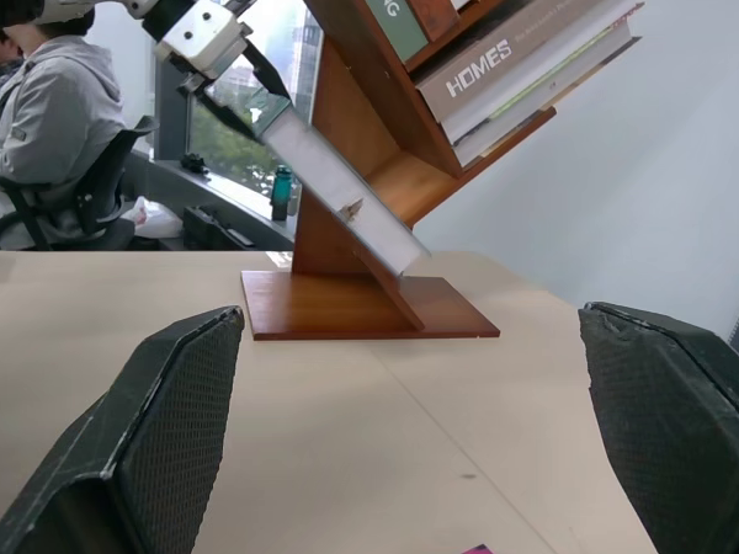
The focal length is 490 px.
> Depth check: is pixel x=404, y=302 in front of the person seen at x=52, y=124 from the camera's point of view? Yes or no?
yes
